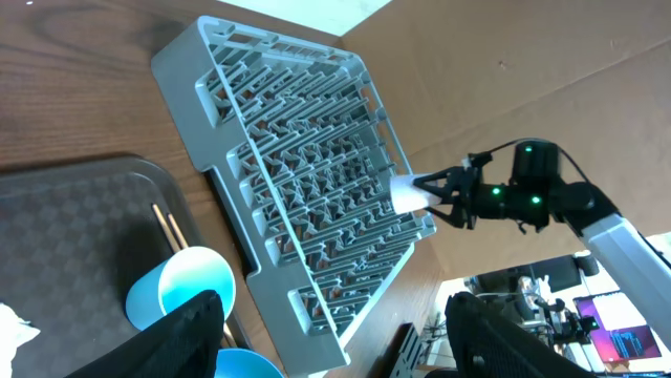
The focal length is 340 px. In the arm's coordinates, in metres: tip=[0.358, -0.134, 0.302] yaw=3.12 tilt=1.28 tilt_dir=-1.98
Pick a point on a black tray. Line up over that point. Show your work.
Black tray: at (82, 239)
Going straight down, the gripper lands: below the picture
Offset right in the picture ≈ -0.003 m
Offset up in the picture ≈ 0.119 m
Picture right, in the arm's axes = (cos(yaw), sin(yaw)) = (cos(3.12), sin(3.12)) = (-1.000, 0.022)
Picture up, in the arm's axes = (-sin(yaw), cos(yaw)) = (-0.022, -1.000)
Move = offset right · picture right + offset up · picture up = -0.003 · (-1.000, 0.022) + 0.119 · (-0.022, -1.000) = (0.000, -0.119) m
Target = tip + move = (0.358, -0.134) + (0.000, -0.119) = (0.358, -0.253) m
Length of the move = √(0.000² + (-0.119)²) = 0.119 m
Lined up before moving (within 0.02 m)? 0.119 ≥ 0.02, so no
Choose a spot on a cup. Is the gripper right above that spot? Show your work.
Cup: at (194, 272)
Going straight down, the gripper lands: below the picture
Offset right in the picture ≈ 0.083 m
Offset up in the picture ≈ 0.101 m
Picture right, in the arm's axes = (cos(yaw), sin(yaw)) = (cos(3.12), sin(3.12)) = (-1.000, 0.022)
Picture up, in the arm's axes = (-sin(yaw), cos(yaw)) = (-0.022, -1.000)
Move = offset right · picture right + offset up · picture up = 0.083 · (-1.000, 0.022) + 0.101 · (-0.022, -1.000) = (-0.085, -0.099) m
Target = tip + move = (0.358, -0.134) + (-0.085, -0.099) = (0.273, -0.233) m
Length of the move = √((-0.085)² + (-0.099)²) = 0.130 m
Lined up (within 0.02 m)? 0.130 ≥ 0.02, so no
